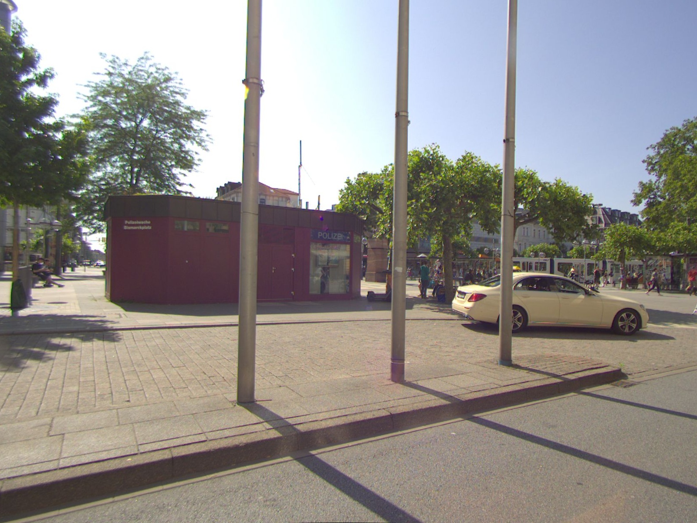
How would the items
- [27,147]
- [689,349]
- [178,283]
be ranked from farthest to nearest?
[178,283] > [27,147] > [689,349]

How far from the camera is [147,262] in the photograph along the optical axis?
13.5m

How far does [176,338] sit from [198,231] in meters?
6.76

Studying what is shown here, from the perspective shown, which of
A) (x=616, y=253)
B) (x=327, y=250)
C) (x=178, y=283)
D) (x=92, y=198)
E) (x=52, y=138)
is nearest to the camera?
(x=52, y=138)

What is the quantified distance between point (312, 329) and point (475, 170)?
9718 mm

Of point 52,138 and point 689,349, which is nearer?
point 689,349

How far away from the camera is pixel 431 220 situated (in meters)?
14.4

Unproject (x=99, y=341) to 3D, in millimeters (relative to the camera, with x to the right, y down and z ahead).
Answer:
(-4280, 1328, 7340)

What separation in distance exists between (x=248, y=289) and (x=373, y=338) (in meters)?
4.47

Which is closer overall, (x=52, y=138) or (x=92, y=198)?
(x=52, y=138)

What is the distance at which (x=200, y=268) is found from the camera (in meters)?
13.9

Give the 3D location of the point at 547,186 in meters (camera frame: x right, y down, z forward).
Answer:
(7.83, -2.83, 16.92)

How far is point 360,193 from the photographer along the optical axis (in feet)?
65.0

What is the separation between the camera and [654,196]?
40.9 meters

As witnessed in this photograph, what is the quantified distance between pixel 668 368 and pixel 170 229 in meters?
12.8

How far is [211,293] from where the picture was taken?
14.1 m

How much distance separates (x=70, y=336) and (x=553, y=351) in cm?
823

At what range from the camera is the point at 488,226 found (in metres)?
15.1

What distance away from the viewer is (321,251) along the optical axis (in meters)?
16.7

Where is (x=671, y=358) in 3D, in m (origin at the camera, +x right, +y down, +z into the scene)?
(5.75, 1.66, 7.66)

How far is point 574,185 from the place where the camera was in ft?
62.2

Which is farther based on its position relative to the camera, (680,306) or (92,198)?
(92,198)

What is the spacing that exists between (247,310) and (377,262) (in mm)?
27522
